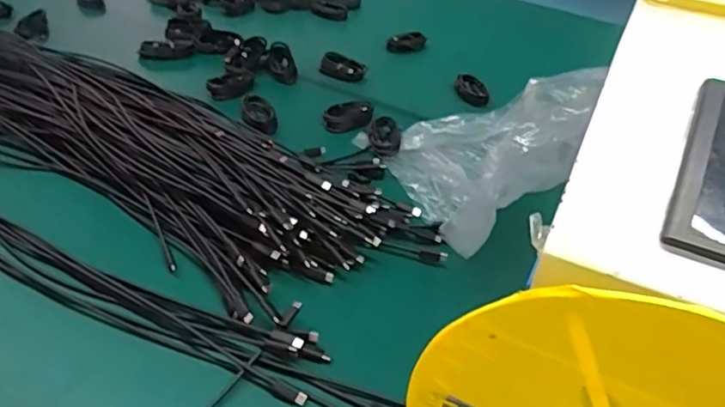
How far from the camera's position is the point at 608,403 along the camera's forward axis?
0.24m

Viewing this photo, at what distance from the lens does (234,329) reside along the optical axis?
508mm

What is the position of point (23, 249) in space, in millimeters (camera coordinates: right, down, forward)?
(-306, 41, 548)

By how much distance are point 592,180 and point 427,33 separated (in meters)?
0.81

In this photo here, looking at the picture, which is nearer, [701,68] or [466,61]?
[701,68]

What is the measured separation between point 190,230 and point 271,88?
0.33 m

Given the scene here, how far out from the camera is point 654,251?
0.874 ft

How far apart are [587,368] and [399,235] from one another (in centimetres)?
39.2

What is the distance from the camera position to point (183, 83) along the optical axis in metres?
0.85

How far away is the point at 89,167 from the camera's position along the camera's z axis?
644mm

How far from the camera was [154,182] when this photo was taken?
611 millimetres

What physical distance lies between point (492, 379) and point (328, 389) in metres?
0.24

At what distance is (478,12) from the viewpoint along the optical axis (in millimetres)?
1101

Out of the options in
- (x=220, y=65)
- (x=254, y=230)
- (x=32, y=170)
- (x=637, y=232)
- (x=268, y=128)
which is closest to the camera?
(x=637, y=232)

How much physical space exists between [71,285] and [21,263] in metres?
0.05

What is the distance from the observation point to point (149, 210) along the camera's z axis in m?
0.60

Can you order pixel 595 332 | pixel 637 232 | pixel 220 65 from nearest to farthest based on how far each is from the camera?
pixel 595 332 → pixel 637 232 → pixel 220 65

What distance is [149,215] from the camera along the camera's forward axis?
0.59 meters

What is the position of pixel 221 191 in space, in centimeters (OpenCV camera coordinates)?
(-13.6, -1.2, 58.6)

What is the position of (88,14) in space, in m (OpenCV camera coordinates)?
(-0.449, -0.310, 0.995)

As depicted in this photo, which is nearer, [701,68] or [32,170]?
[701,68]

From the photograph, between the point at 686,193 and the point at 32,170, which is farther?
the point at 32,170

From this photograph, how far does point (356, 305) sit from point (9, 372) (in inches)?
10.85
